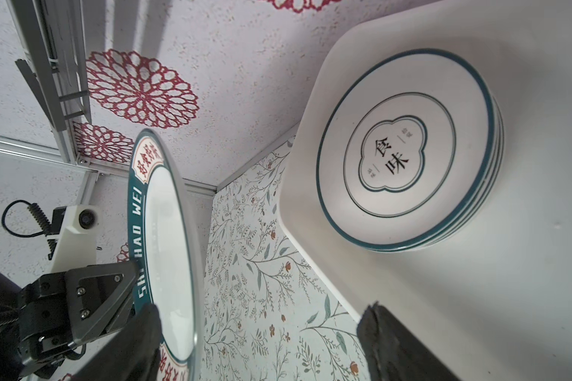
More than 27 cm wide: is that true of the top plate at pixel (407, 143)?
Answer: no
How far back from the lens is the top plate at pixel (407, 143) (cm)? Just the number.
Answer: 23.8
